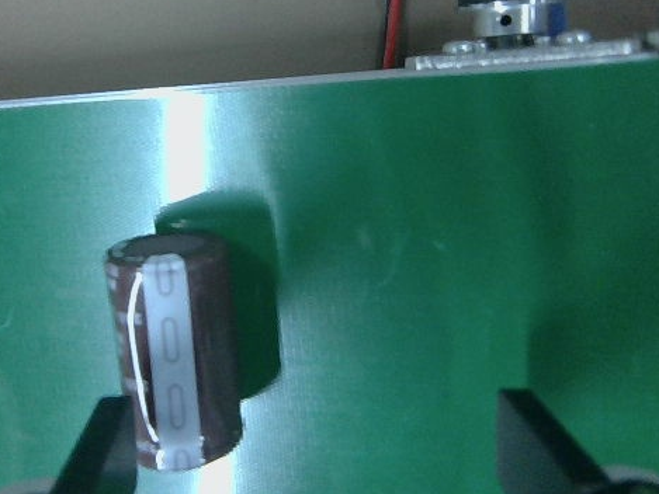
The overall length of the capacitor works out to 6 centimetres.
Measured across, the capacitor comes to 3 centimetres.
